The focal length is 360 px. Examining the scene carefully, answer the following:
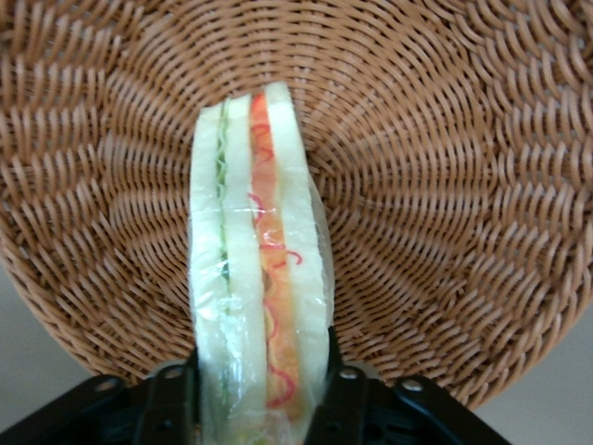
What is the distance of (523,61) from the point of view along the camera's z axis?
155mm

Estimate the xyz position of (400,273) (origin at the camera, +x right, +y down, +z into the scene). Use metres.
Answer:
(0.059, 0.026, 0.208)

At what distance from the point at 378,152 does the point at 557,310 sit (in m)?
0.110

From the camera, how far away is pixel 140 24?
0.178 meters

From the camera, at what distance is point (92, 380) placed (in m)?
0.109

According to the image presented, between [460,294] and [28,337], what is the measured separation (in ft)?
0.964

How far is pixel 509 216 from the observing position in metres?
0.183

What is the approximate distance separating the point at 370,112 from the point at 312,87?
3.2 centimetres

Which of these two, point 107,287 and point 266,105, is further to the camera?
point 107,287

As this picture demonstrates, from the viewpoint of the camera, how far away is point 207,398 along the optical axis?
12.5 cm

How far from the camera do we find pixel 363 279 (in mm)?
210

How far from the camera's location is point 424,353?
20.3cm

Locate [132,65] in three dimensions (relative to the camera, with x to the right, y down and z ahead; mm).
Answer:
(-86, -83, 184)

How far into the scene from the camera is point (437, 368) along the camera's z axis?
195 mm

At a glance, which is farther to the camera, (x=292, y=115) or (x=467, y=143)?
(x=467, y=143)

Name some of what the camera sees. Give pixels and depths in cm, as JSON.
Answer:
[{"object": "basket weave", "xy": [445, 185], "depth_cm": 19.1}, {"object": "sandwich", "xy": [260, 269], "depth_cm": 13.4}]

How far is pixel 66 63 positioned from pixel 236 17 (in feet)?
0.277
